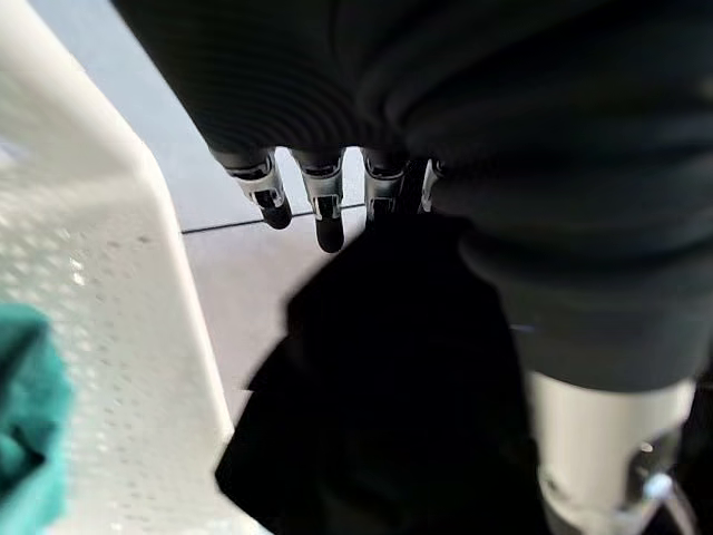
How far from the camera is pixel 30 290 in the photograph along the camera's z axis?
22.0 centimetres

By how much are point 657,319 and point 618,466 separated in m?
0.037

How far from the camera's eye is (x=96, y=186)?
8.92 inches

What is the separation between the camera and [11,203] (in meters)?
0.206

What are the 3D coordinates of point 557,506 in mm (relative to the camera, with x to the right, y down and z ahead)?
(50, 56, 90)

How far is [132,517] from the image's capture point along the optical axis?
272 mm

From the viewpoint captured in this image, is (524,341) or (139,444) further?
(139,444)

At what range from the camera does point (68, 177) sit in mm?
217

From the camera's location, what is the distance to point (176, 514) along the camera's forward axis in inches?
11.23

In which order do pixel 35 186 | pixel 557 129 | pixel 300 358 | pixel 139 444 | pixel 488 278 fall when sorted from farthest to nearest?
pixel 139 444 → pixel 35 186 → pixel 300 358 → pixel 488 278 → pixel 557 129

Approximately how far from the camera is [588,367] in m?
0.072

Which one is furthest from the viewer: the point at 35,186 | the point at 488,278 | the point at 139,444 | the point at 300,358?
the point at 139,444

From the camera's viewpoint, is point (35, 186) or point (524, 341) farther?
point (35, 186)

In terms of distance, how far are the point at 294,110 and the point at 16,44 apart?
123 mm

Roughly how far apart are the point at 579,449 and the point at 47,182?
0.965 feet

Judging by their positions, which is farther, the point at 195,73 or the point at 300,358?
the point at 300,358

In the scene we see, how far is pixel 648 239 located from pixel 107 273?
0.287 m

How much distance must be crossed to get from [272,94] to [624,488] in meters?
0.115

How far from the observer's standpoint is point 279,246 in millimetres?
462

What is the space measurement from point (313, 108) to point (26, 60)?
135 millimetres

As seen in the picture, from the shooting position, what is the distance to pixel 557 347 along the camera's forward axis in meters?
0.074

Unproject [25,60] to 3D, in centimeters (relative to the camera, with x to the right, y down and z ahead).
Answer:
(-12.6, -8.4, 12.7)

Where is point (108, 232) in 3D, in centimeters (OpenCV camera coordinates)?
(-17.2, -3.7, 23.5)
